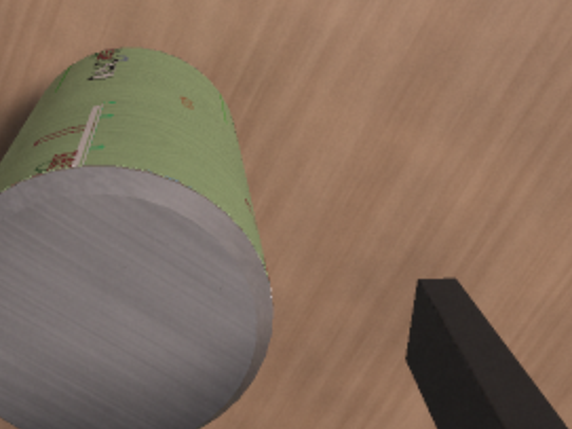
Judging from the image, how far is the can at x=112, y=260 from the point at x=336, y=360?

17.7 cm

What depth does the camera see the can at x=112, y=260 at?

13.8 cm

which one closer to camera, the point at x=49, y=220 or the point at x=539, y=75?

the point at x=49, y=220

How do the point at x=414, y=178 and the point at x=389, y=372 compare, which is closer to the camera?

the point at x=414, y=178

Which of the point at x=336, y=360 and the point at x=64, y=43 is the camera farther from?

the point at x=336, y=360

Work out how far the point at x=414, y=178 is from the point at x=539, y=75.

5.6 cm

